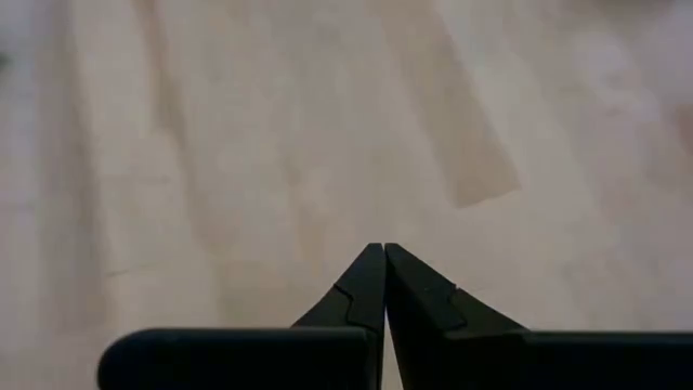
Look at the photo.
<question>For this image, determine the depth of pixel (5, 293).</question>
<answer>around 15.7 cm</answer>
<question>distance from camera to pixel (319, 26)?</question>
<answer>around 23.4 cm</answer>
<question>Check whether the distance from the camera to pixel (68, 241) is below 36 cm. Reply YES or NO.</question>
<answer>YES</answer>
